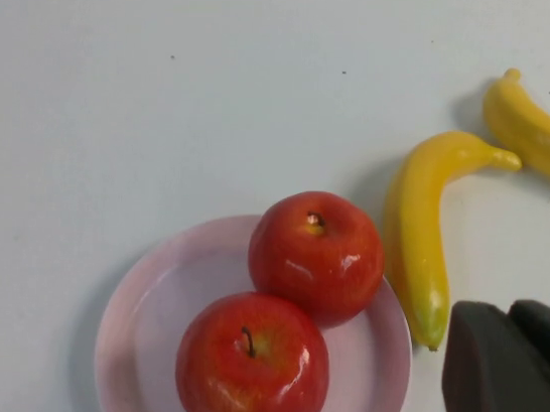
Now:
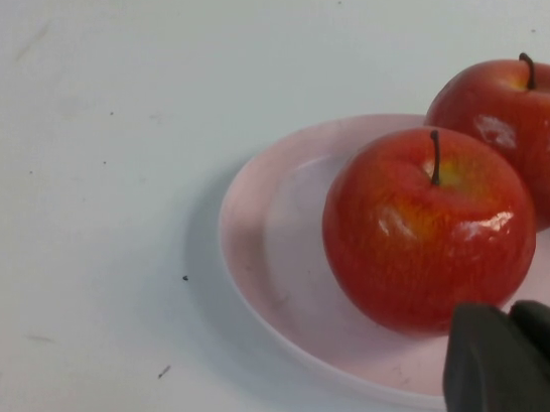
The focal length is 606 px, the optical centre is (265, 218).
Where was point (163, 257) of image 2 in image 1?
[53, 397]
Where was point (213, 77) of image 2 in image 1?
[65, 174]
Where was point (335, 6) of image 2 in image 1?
[170, 61]
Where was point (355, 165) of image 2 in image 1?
[191, 345]
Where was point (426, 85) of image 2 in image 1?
[258, 155]
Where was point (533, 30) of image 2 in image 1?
[345, 72]
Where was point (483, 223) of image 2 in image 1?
[286, 387]
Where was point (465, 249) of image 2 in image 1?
out of view
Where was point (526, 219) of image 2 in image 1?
[318, 372]
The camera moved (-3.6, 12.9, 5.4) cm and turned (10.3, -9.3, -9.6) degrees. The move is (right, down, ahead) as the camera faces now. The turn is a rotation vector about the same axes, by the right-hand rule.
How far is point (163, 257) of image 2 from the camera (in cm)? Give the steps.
Same point in image 1: (53, 397)
Lens distortion: small
With the camera's turn undone = (53, 397) rotated by (-10.3, 9.3, 9.6) degrees = (112, 480)
Disparity in y = 480 - 257 = 223 px
Pixels from centre = 480 - 218 = 262 px
Depth = (focal length × move down - pixels from centre × move ahead) / disparity = (606 × 12.9 - 262 × 5.4) / 223 = (7817.4 - 1414.8) / 223 = 6402.6 / 223 = 28.7 cm
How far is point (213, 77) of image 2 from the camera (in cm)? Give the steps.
Same point in image 1: (65, 174)
Lens distortion: small
With the camera's turn undone = (65, 174) rotated by (-10.3, 9.3, 9.6) degrees = (170, 259)
Disparity in y = 259 - 77 = 182 px
Pixels from centre = 259 - 218 = 41 px
Depth = (focal length × move down - pixels from centre × move ahead) / disparity = (606 × 12.9 - 41 × 5.4) / 182 = (7817.4 - 221.4) / 182 = 7596 / 182 = 41.7 cm
